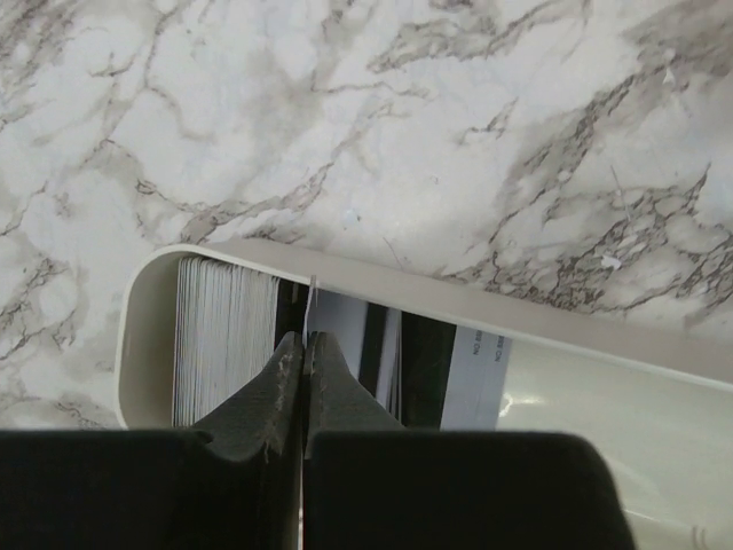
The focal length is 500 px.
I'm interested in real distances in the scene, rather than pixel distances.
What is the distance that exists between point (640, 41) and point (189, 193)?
0.24 m

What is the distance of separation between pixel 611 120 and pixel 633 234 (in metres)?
0.05

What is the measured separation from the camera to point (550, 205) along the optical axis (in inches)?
9.69

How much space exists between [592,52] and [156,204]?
24.2 centimetres

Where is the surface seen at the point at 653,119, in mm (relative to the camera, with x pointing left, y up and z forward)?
(-130, 71, 233)

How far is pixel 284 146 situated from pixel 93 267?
147mm

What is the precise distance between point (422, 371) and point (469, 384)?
25 mm

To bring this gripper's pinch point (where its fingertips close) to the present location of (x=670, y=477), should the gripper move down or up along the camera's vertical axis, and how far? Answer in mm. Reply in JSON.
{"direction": "down", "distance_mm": 78}

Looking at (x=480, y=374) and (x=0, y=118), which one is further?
(x=0, y=118)

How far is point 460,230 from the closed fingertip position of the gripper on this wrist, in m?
0.13

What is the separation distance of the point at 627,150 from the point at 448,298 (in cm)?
10.8

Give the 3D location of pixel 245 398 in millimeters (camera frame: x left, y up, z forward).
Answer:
(23, -23, 91)

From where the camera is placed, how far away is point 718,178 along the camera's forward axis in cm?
23.1

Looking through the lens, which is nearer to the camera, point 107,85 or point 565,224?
point 565,224

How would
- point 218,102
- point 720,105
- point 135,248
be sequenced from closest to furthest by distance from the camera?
1. point 720,105
2. point 218,102
3. point 135,248

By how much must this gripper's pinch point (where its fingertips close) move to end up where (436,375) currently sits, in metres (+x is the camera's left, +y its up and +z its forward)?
(-0.053, -0.031, 0.112)

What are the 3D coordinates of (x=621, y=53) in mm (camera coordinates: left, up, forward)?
(-115, 101, 232)

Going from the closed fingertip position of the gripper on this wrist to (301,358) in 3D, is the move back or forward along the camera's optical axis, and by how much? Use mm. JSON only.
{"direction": "back", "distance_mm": 29}

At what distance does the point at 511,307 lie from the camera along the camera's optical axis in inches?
9.22

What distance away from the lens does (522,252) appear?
9.90 inches

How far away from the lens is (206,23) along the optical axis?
26.7 cm

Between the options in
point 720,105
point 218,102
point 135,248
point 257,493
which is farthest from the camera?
point 135,248

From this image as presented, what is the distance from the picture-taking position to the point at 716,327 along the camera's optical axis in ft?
0.79

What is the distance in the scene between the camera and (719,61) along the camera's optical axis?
0.23 meters

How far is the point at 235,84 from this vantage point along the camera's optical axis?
10.55 inches

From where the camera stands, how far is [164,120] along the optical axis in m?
0.28

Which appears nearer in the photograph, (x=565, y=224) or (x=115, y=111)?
(x=565, y=224)
